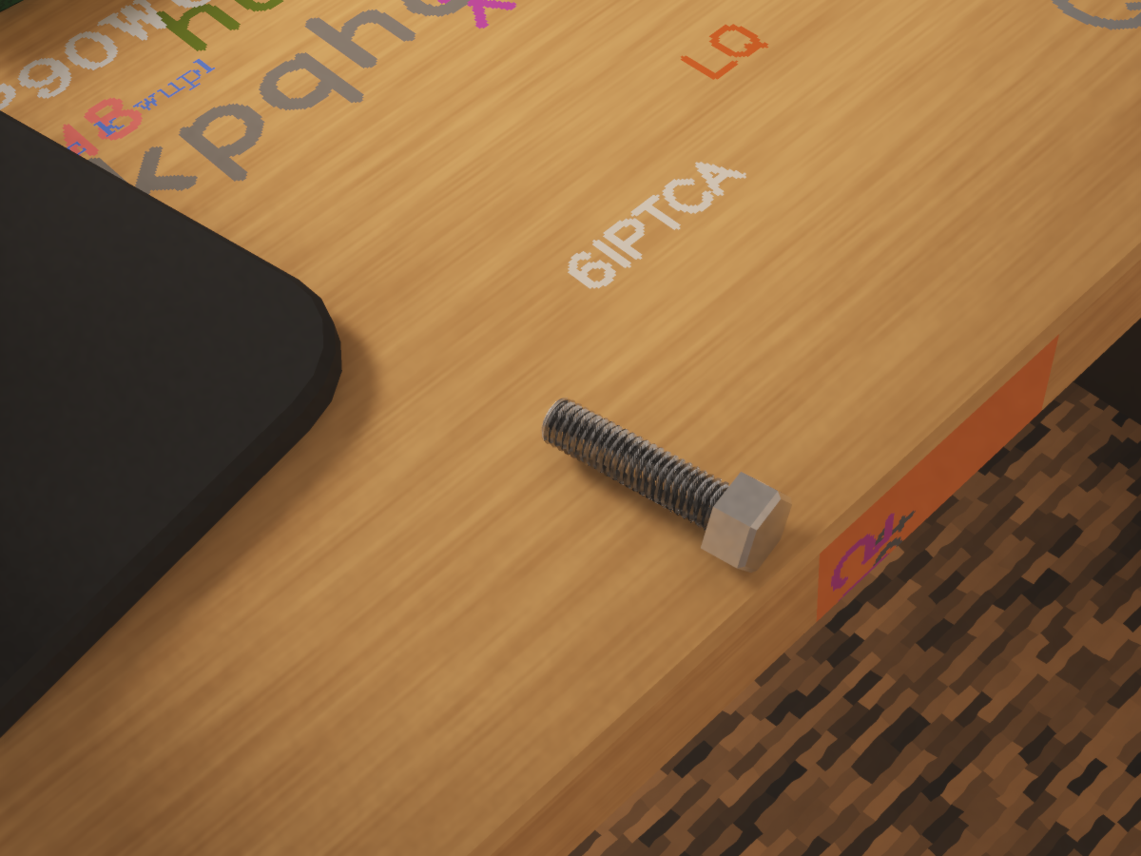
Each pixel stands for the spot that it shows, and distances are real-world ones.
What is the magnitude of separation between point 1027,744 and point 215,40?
3.306 ft

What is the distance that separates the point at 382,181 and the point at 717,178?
0.251 feet

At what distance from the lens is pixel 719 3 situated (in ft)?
1.242

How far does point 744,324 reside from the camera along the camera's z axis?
31.7cm

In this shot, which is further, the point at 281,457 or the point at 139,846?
the point at 281,457

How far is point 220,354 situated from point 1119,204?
0.191 metres

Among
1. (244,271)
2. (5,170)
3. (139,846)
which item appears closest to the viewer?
(139,846)

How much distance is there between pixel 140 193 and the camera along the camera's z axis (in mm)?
346

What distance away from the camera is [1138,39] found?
0.355 meters

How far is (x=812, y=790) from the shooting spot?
47.90 inches

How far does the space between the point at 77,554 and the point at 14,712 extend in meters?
0.031

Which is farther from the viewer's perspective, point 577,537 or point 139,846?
point 577,537

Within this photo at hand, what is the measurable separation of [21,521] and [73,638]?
0.095 feet

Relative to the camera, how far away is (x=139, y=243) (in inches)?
13.23

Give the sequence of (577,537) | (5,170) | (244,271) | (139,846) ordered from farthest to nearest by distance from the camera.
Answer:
(5,170) > (244,271) > (577,537) > (139,846)

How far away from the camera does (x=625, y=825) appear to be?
1216 mm

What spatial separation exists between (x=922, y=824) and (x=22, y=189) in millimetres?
998

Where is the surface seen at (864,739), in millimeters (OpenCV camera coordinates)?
(236, 250, 1238)

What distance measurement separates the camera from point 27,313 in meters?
0.327

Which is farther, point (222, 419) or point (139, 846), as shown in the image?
point (222, 419)

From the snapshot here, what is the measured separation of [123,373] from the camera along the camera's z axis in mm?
314

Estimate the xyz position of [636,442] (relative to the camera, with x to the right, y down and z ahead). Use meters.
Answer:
(0.012, 0.003, 0.288)

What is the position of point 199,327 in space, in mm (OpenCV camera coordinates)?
(-77, -21, 319)
